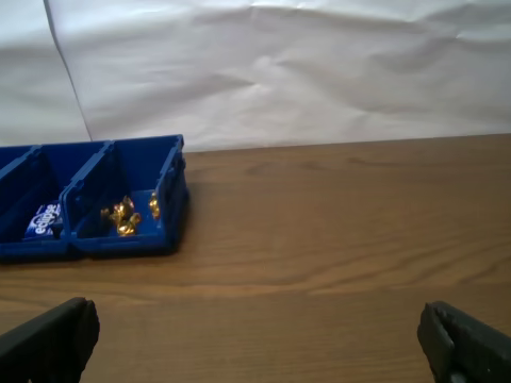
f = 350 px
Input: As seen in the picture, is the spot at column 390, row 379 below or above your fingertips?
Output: Below.
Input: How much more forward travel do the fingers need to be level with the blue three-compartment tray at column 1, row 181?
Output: 27.2 centimeters.
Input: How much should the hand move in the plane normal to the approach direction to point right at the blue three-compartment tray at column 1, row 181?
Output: Left 29.8 centimeters and down 9.8 centimeters.
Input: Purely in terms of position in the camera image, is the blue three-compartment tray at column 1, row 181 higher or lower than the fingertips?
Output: Higher.
